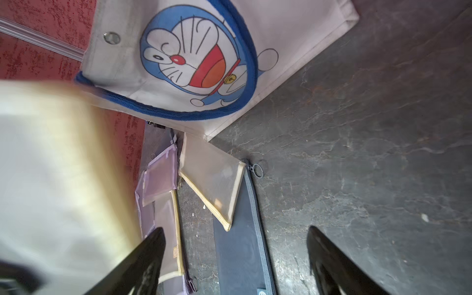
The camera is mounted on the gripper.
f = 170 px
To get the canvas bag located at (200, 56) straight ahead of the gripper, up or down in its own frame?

Up.

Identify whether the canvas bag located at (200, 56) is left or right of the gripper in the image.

Left.

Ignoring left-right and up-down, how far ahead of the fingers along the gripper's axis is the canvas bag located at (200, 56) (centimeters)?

About 15.6 cm.

